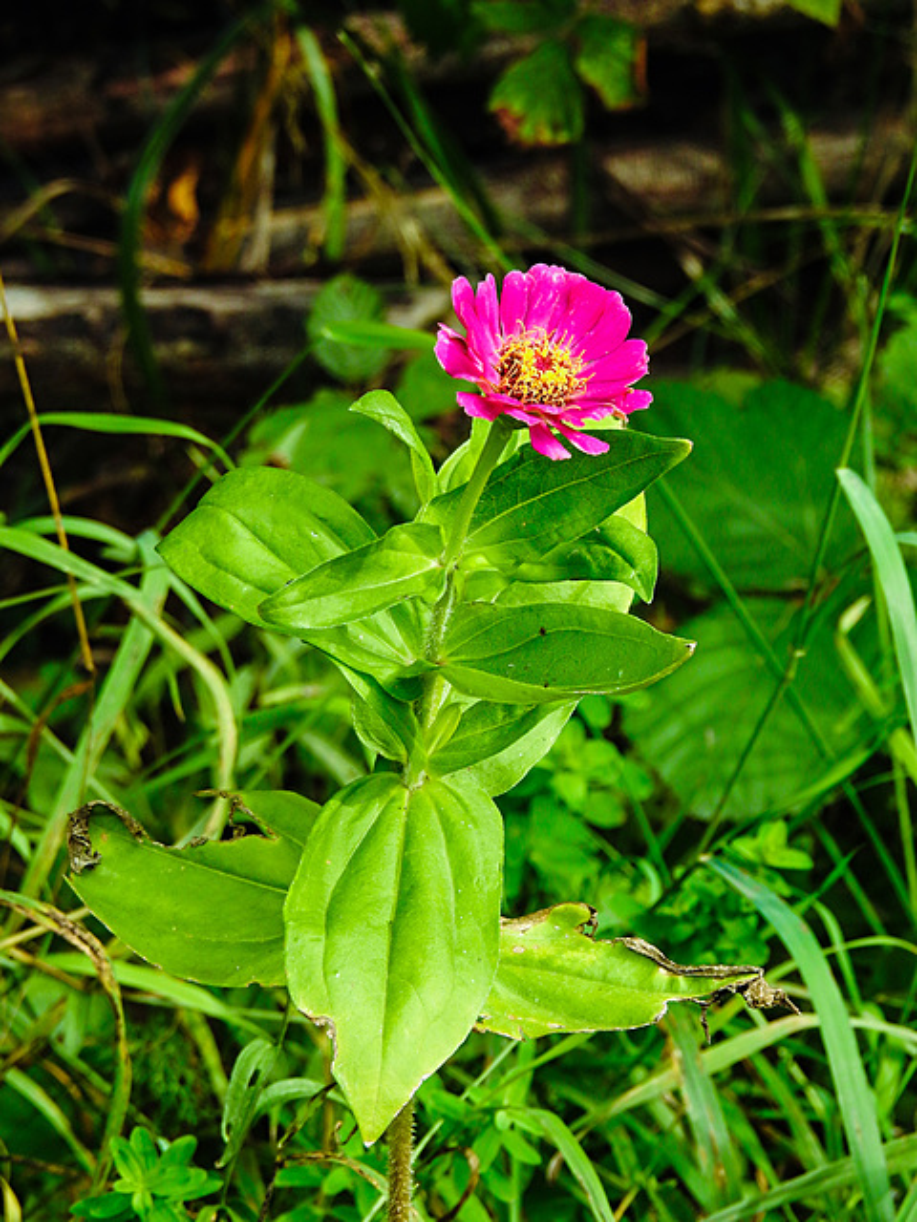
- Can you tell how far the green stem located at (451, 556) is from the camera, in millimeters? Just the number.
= 462
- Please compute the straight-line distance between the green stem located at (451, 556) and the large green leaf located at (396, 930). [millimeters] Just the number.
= 95
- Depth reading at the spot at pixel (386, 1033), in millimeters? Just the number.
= 442
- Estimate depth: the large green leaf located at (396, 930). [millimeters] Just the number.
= 460
